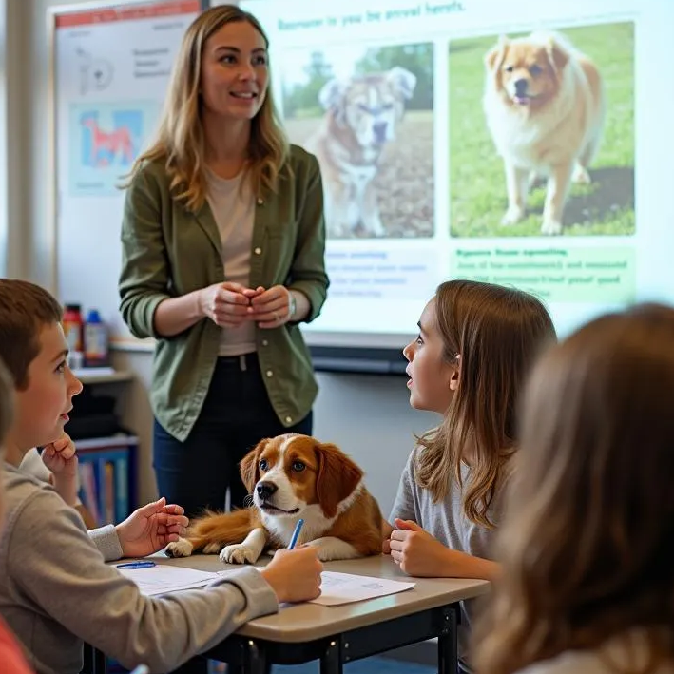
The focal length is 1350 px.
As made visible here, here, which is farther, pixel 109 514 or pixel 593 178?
pixel 109 514

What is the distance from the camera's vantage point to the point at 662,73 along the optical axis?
3.55m

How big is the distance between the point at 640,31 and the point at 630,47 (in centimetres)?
5

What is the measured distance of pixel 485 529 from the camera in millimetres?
2364

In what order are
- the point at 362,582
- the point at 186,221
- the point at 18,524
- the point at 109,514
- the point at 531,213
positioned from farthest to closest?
1. the point at 109,514
2. the point at 531,213
3. the point at 186,221
4. the point at 362,582
5. the point at 18,524

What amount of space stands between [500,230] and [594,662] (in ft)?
9.86

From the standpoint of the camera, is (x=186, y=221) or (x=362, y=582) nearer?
(x=362, y=582)

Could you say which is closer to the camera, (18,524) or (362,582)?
(18,524)

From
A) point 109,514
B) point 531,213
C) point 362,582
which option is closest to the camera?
point 362,582

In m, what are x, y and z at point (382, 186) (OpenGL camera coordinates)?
(0.14, 0.46, -4.16)

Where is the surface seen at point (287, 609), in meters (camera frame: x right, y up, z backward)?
(-0.07, -0.40, -1.97)

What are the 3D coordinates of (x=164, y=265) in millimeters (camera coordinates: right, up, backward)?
(-411, 170, -3222)

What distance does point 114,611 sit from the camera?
5.56 ft

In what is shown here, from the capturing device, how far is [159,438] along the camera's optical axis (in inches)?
126

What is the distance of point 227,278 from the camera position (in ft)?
10.6

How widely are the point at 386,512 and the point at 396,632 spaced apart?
2230 mm

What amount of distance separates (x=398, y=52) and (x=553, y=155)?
618mm

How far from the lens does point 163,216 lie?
10.5 feet

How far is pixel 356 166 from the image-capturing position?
166 inches

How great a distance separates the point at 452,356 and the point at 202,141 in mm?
1043

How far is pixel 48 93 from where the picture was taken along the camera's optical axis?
16.4ft

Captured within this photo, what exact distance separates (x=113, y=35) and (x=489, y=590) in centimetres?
316

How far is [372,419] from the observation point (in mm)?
4237
